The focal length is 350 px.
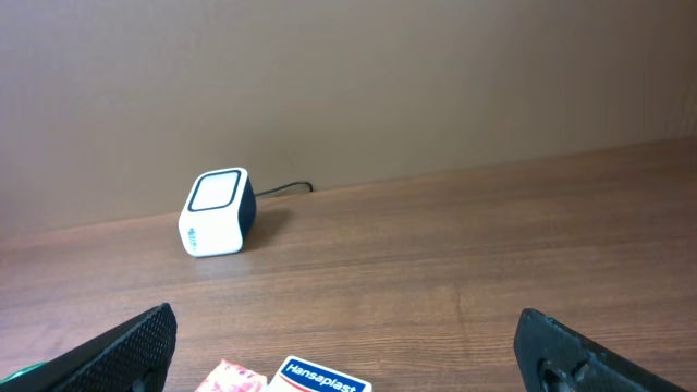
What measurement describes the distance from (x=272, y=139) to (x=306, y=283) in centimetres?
29.5

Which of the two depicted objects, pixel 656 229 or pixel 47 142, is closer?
pixel 656 229

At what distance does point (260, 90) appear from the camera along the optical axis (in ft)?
1.90

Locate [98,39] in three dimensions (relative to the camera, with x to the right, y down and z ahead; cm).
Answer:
(-39.3, -24.7, 55.6)

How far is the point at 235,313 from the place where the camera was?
1.272 feet

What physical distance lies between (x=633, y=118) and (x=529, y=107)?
168 millimetres

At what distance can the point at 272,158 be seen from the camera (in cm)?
63.1

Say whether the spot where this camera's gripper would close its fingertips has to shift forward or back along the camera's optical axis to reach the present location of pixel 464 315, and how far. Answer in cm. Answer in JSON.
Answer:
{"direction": "forward", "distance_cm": 23.3}

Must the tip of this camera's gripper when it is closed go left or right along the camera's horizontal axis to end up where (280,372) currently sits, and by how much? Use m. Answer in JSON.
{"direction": "left", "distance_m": 0.050}

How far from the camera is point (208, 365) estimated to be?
328mm

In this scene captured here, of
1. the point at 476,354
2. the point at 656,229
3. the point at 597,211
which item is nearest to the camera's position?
the point at 476,354

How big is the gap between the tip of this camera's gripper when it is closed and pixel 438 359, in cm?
23.3

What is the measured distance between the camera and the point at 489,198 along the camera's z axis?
1.672ft

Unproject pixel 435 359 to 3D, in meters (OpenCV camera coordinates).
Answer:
(0.074, 0.136, 0.290)

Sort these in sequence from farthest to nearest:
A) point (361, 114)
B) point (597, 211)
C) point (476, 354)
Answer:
point (361, 114), point (597, 211), point (476, 354)

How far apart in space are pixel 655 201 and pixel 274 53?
21.90 inches

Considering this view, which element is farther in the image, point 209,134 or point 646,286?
point 209,134

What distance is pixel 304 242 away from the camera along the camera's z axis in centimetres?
49.7

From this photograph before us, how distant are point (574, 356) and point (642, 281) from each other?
1.127 ft

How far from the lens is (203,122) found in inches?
23.93

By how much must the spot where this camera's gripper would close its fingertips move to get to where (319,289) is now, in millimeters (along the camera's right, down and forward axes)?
(-29, 72, 305)

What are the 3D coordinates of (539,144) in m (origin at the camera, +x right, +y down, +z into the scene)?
(0.327, -0.085, 0.592)

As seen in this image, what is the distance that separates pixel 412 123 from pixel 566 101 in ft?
0.81

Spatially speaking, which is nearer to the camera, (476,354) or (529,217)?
(476,354)

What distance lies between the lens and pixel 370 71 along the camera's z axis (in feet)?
1.82

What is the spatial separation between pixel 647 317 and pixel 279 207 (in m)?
0.49

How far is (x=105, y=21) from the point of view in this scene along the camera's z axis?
544mm
